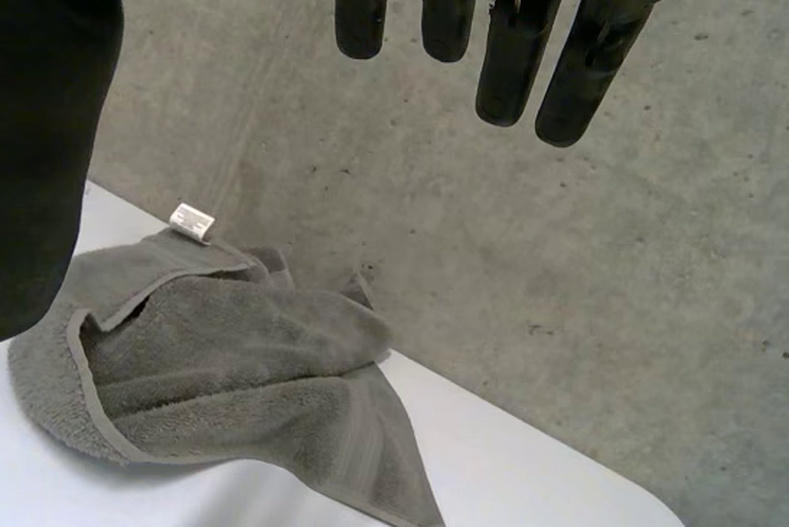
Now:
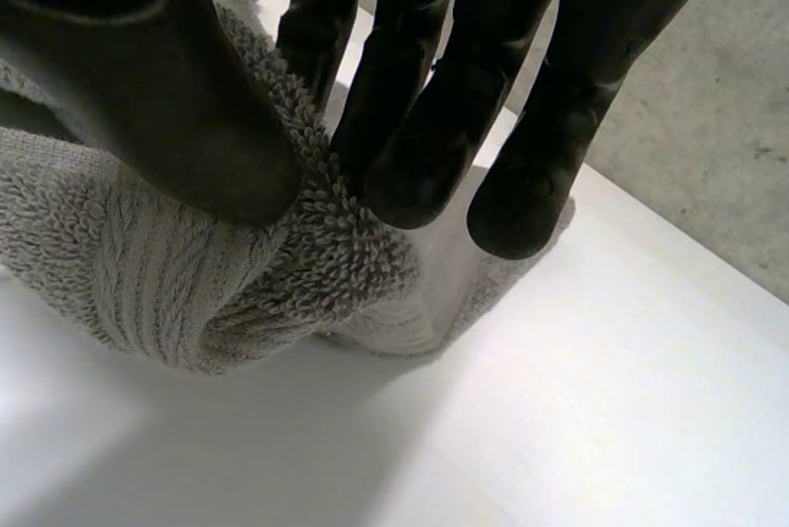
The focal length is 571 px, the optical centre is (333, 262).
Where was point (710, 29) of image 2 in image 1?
[471, 232]
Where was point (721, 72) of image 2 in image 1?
[488, 266]
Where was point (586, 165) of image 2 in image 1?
[395, 352]
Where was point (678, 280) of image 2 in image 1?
[485, 477]
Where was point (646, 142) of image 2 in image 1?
[442, 326]
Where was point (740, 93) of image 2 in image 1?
[506, 281]
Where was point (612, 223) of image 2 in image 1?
[421, 423]
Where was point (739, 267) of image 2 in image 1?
[540, 427]
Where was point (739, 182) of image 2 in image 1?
[522, 354]
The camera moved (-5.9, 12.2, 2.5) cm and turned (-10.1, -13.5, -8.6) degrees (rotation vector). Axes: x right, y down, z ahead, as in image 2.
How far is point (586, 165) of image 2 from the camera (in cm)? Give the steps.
Match in image 1: (395, 352)
Lens distortion: small
Without the rotation = (395, 352) rotated by (10.1, 13.5, 8.6) degrees = (528, 272)
Disparity in y = 272 - 165 = 107 px
Pixels from centre = 272 - 262 = 10 px
Depth = (focal length × move down - pixels from centre × move ahead) / disparity = (571 × 12.2 - 10 × 2.5) / 107 = (6966.2 - 25) / 107 = 6941.2 / 107 = 64.9 cm
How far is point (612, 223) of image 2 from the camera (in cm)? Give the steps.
Match in image 1: (421, 423)
Lens distortion: small
Without the rotation = (421, 423) rotated by (10.1, 13.5, 8.6) degrees = (542, 347)
Disparity in y = 347 - 223 = 124 px
Pixels from centre = 347 - 262 = 85 px
Depth = (focal length × move down - pixels from centre × move ahead) / disparity = (571 × 12.2 - 85 × 2.5) / 124 = (6966.2 - 212.5) / 124 = 6753.7 / 124 = 54.5 cm
